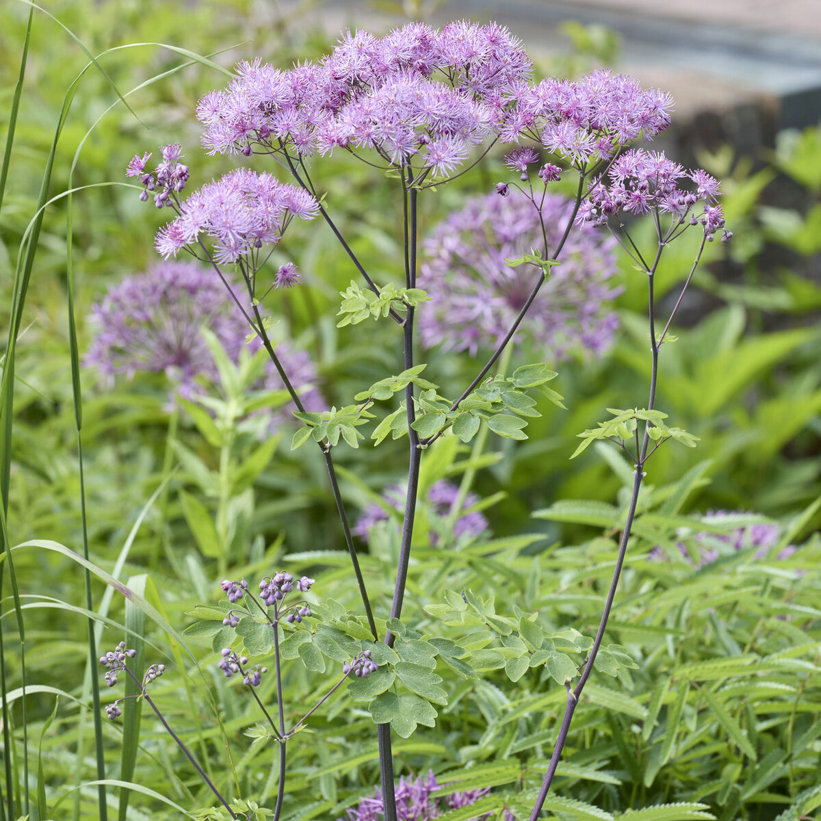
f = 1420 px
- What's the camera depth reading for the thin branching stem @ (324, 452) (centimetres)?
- roughly 59.9 cm
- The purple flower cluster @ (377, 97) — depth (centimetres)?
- roughly 57.2 cm
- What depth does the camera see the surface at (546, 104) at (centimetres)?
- roughly 59.2 cm
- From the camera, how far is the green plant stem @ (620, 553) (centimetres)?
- roughly 60.6 cm
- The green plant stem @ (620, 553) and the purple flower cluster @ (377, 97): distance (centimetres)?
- roughly 21.7 cm
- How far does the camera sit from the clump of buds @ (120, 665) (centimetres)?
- roughly 61.8 cm
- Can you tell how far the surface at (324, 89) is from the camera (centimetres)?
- roughly 59.8 cm
